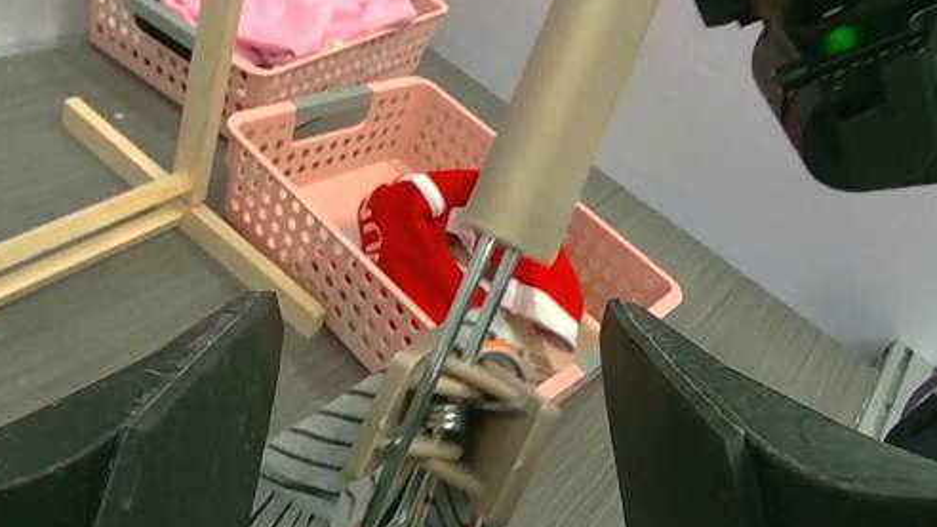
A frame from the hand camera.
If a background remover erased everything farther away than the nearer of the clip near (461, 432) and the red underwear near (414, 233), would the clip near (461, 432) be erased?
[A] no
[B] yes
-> A
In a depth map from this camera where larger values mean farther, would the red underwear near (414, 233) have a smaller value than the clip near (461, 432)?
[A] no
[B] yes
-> A
